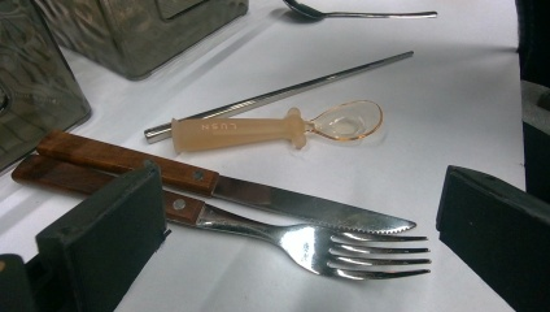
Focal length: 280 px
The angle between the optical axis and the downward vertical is 39 deg.
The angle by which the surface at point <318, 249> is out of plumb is 87 deg.
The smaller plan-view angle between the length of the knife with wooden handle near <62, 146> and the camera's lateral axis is 12 deg.
